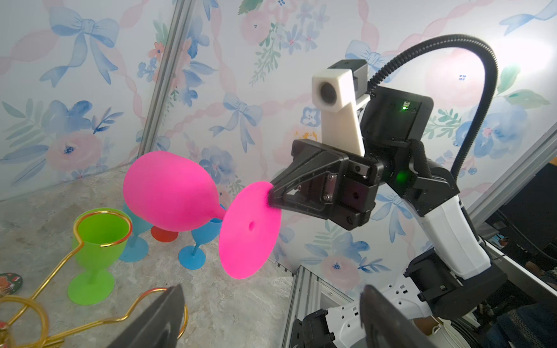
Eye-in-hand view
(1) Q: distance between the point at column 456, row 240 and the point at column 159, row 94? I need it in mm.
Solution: Around 860 millimetres
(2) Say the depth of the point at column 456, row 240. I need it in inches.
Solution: Around 12.4 inches
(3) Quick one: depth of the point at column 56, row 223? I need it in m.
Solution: Around 0.488 metres
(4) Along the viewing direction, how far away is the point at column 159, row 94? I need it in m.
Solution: Around 0.732 metres
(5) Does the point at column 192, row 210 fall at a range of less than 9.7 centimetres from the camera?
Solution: No
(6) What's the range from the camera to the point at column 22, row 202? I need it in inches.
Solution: Around 19.1 inches
